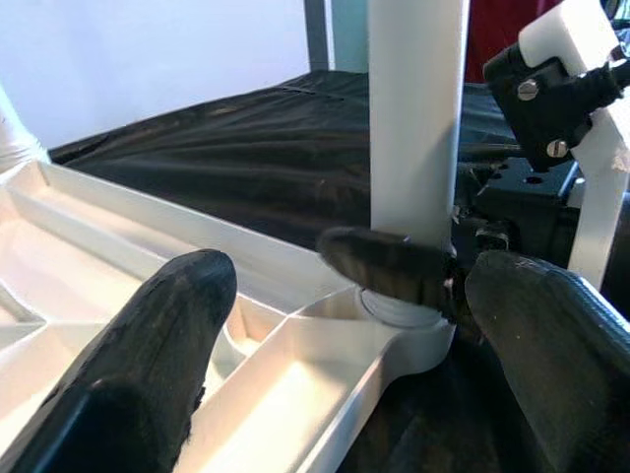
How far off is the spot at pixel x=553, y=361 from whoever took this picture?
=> The range from the camera to the spot at pixel x=553, y=361 is 7.1 cm.
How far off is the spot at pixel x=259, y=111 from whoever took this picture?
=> The range from the camera to the spot at pixel x=259, y=111 is 64.6 cm.
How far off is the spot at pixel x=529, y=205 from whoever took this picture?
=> The range from the camera to the spot at pixel x=529, y=205 is 15.1 cm.
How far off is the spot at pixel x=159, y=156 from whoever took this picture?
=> The range from the camera to the spot at pixel x=159, y=156 is 46.9 cm.
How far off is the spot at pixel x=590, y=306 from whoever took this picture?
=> The range from the camera to the spot at pixel x=590, y=306 is 6.6 cm.
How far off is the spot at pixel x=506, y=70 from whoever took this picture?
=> The range from the camera to the spot at pixel x=506, y=70 is 13.9 cm.
